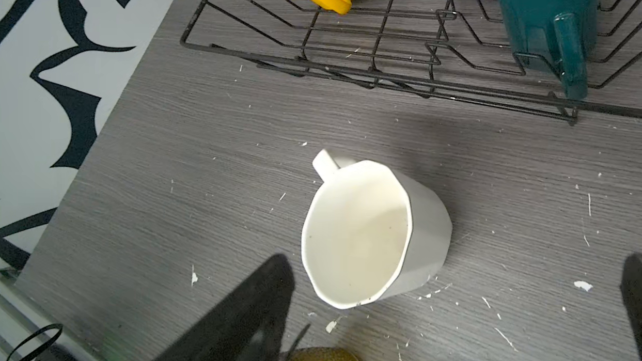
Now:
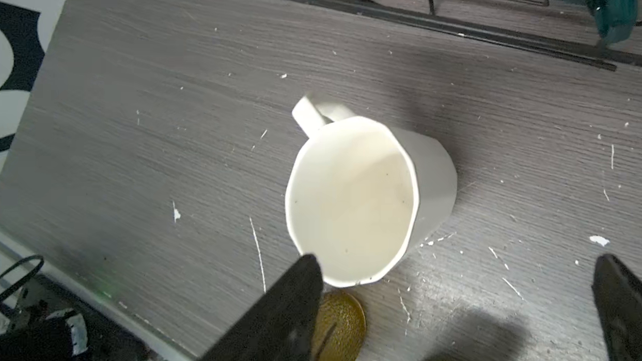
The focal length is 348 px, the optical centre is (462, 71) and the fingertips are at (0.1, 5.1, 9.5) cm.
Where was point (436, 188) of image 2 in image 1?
[430, 226]
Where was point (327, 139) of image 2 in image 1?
[340, 181]
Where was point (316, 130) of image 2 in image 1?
[331, 174]
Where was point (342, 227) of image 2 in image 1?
[348, 264]
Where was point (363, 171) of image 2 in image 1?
[369, 221]
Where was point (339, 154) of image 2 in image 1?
[350, 197]
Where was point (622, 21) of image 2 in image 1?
[576, 81]
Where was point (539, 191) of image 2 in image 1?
[526, 239]
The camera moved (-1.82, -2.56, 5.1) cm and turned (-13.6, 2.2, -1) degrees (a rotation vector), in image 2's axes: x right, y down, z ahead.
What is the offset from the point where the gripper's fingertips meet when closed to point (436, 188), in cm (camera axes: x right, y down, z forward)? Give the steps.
Same point in image 1: (430, 226)
Lens distortion: small, but non-square pixels can throw off triangulation
Depth by eye ≈ 21.4 cm
Right of the camera ≈ -1.6 cm
Down from the camera ≈ 6.7 cm
From the fingertips = (right, down, depth) - fingertips = (-1.6, 6.7, 21.4) - (0.1, 5.1, 9.5) = (-1.7, 1.6, 11.9) cm
Between the fingers? no
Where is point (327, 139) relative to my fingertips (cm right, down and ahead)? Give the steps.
Same point in image 1: (340, 181)
Lens distortion: small, but non-square pixels can throw off triangulation
Depth by eye ≈ 21.1 cm
Right of the camera ≈ -8.2 cm
Down from the camera ≈ 3.8 cm
From the fingertips = (right, down, depth) - fingertips = (-8.2, 3.8, 21.1) - (0.1, 5.1, 9.5) = (-8.3, -1.3, 11.6) cm
Between the fingers? no
